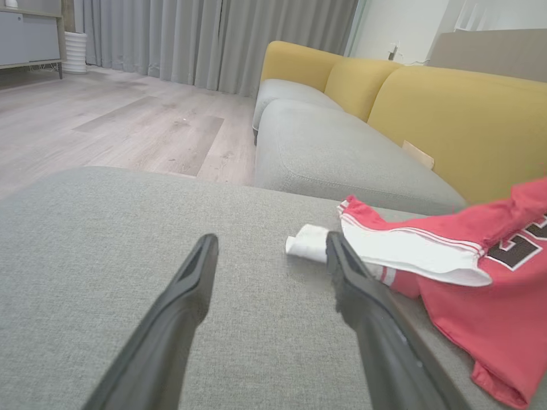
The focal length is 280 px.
<question>How far off is the point at (525,360) from the point at (296,102), in meters?</question>
<answer>1.44 metres.</answer>
<question>Can you tell how far the point at (296,102) is from the camera, in meters?</question>
<answer>1.49 metres.</answer>
<question>What is the direct line distance between the point at (119,27) and the point at (451,90), in meters?</question>
<answer>3.62 metres.</answer>
<question>Need depth of the point at (339,69) from the camera. (in meters)</question>
<answer>2.36 metres.</answer>
